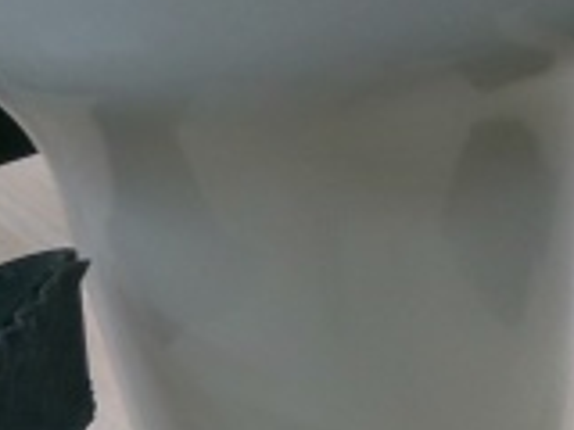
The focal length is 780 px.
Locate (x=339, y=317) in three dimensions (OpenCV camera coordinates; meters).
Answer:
(0.006, 0.012, 0.092)

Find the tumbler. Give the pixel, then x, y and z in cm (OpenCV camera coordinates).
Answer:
[342, 292], at (0.7, 0.9, 9.1)

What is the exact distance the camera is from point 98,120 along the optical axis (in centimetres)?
8.2

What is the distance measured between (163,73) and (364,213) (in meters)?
0.03

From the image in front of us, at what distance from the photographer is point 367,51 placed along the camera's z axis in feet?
0.23

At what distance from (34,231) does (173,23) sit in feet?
1.10

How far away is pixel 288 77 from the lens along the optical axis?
7.3 cm

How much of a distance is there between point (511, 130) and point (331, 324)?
0.03 metres

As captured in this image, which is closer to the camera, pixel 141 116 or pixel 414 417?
pixel 141 116

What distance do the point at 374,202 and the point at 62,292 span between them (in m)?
0.04

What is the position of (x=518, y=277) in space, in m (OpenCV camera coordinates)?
(0.029, 0.008, 0.096)

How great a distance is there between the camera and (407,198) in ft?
0.28

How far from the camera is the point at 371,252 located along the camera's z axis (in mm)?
88

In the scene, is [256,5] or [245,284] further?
[245,284]

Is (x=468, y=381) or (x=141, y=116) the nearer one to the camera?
(x=141, y=116)

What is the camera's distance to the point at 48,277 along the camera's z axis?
0.09 meters

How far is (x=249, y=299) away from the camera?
0.09 meters

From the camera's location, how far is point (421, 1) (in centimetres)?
7.0
